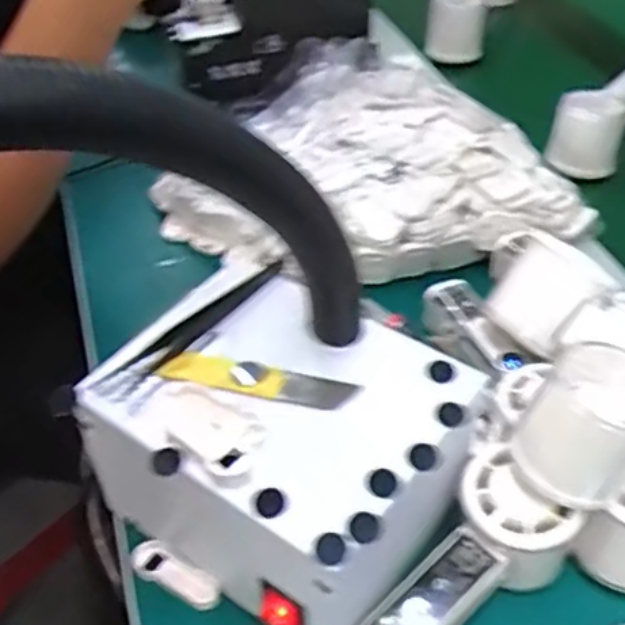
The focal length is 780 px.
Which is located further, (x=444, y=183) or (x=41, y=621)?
(x=41, y=621)

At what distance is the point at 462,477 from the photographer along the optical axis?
395mm

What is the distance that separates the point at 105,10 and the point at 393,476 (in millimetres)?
456

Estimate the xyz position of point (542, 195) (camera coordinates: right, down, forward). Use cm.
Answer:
(17.6, -8.9, 60.6)

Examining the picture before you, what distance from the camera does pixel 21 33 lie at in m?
0.524

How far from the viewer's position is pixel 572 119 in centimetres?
68.0

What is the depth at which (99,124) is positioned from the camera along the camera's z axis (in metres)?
0.278

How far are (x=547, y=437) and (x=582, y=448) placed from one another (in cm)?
1.6

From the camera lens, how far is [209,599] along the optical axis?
1.313 feet

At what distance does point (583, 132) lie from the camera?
684 millimetres

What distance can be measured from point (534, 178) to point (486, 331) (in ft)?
0.606

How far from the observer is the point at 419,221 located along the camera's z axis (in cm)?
55.1

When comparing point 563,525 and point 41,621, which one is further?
point 41,621

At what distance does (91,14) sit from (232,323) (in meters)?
0.321

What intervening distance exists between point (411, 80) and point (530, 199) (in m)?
0.192

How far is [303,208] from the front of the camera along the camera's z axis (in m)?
0.341

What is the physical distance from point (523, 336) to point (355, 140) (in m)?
0.258

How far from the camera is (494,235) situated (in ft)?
1.888

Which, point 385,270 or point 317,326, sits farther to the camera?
point 385,270

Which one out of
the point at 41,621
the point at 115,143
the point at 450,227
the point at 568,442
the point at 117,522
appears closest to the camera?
the point at 115,143

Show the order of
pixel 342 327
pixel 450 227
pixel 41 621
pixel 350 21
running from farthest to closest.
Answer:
pixel 41 621 → pixel 350 21 → pixel 450 227 → pixel 342 327

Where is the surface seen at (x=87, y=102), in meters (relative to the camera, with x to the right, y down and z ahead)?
(-0.076, -0.071, 0.265)

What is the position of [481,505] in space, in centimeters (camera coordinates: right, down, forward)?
(8.2, 9.4, 38.2)
